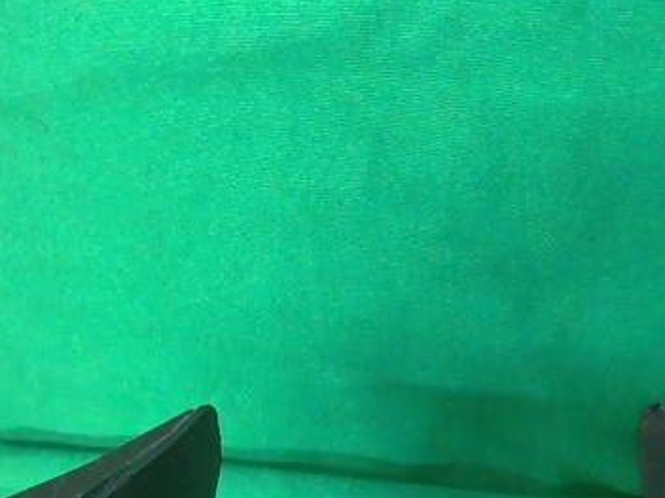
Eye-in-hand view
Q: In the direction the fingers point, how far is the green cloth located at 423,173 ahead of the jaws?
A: 4 centimeters
